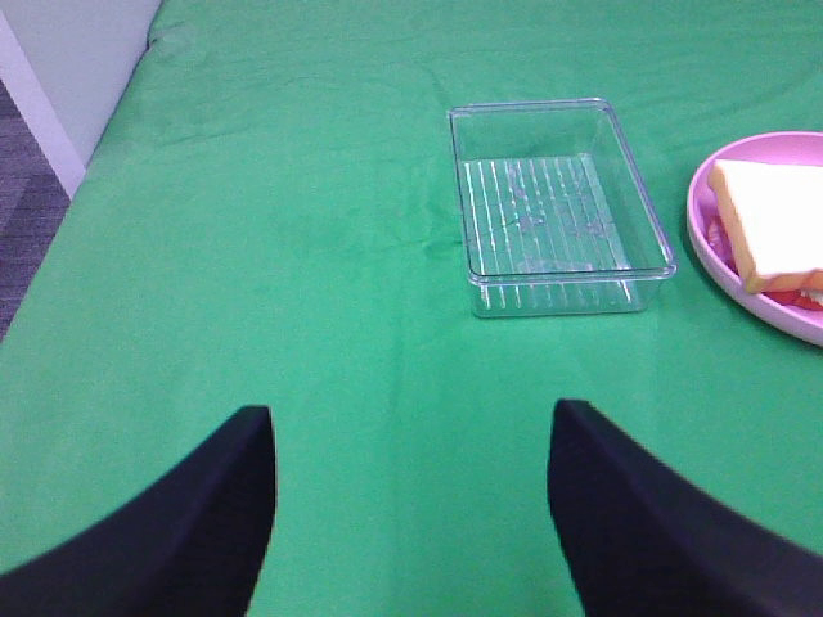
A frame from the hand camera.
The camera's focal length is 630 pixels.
Estimate, in the real 3D scene, the distance from the sandwich at x=772, y=225 to the plate at x=706, y=219.
A) 4.1 centimeters
B) 2.8 centimeters
C) 5.8 centimeters
D) 8.4 centimeters

C) 5.8 centimeters

is the tray at x=556, y=207 thinner than 7 centimeters across
A) Yes
B) No

B) No

Which is nearer to the camera, would you say: the sandwich at x=772, y=225 or the tray at x=556, y=207?
A) the tray
B) the sandwich

B) the sandwich

